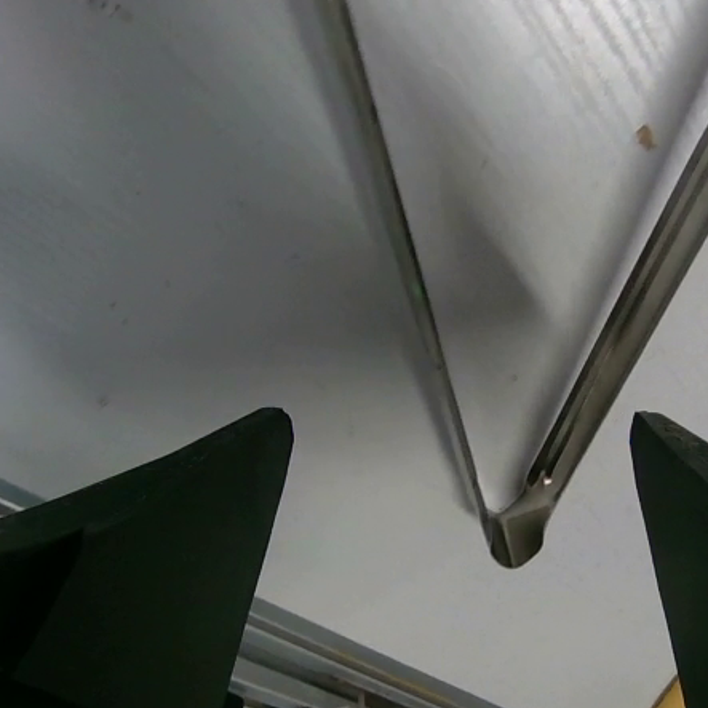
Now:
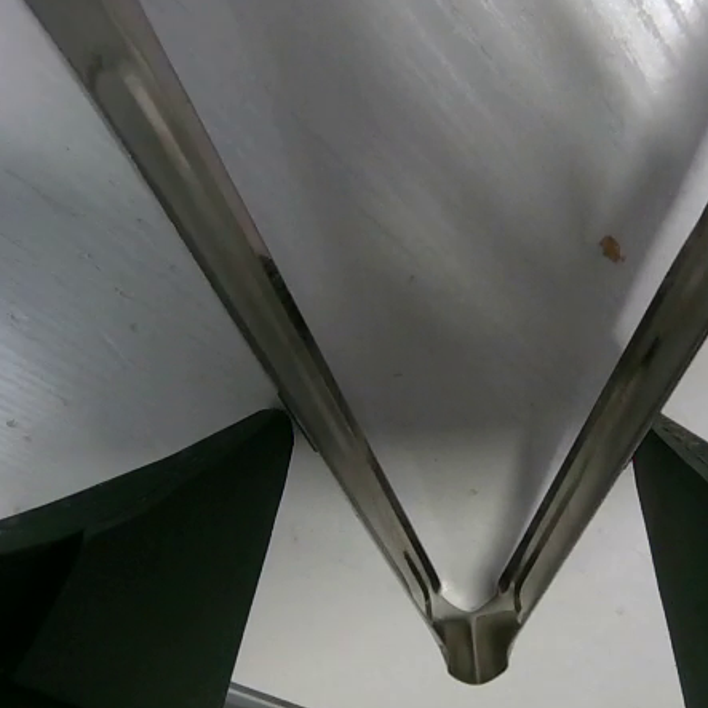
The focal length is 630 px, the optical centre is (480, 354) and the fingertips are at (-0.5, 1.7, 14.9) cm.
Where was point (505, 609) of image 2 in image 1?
[535, 508]
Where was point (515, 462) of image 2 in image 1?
[553, 345]
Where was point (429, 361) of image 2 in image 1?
[493, 246]
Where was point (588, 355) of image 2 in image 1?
[621, 239]
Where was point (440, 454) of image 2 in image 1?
[492, 339]
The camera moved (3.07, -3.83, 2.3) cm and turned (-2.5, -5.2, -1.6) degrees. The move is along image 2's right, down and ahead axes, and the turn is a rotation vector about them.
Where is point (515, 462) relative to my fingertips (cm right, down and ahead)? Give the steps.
Match in image 1: (553, 345)
Lens distortion: small
Corrected for the turn = (553, 345) rotated by (2.5, 5.2, 1.6) degrees = (612, 320)
Parallax in y = 320 - 462 = -142 px
Pixels from centre = 320 - 354 = -34 px
Depth = (focal length * move down - pixels from centre * move ahead) / parallax = (630 * (-3.83) - (-34) * 2.3) / (-142) = (-2412.9 - (-78.2)) / (-142) = -2334.7 / (-142) = 16.4 cm
Right of the camera = (x - centre x) * depth / focal length = (515 - 480) * 16.4 / 630 = 0.9 cm
Down from the camera = (y - centre y) * depth / focal length = (462 - 354) * 16.4 / 630 = 2.8 cm
Offset = (right, down, depth) - fingertips = (0.9, 2.8, 16.4) - (-0.5, 1.7, 14.9) = (1.4, 1.1, 1.5) cm
Between the fingers? no
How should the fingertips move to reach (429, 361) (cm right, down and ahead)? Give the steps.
Match in image 1: (493, 246)
Lens distortion: small
Corrected for the turn = (493, 246) rotated by (2.5, 5.2, 1.6) degrees = (554, 218)
Parallax in y = 218 - 361 = -143 px
Pixels from centre = 218 - 354 = -136 px
Depth = (focal length * move down - pixels from centre * move ahead) / parallax = (630 * (-3.83) - (-136) * 2.3) / (-143) = (-2412.9 - (-312.8)) / (-143) = -2100.1 / (-143) = 14.7 cm
Right of the camera = (x - centre x) * depth / focal length = (429 - 480) * 14.7 / 630 = -1.2 cm
Down from the camera = (y - centre y) * depth / focal length = (361 - 354) * 14.7 / 630 = 0.2 cm
Offset = (right, down, depth) - fingertips = (-1.2, 0.2, 14.7) - (-0.5, 1.7, 14.9) = (-0.7, -1.5, -0.2) cm
Between the fingers? maybe
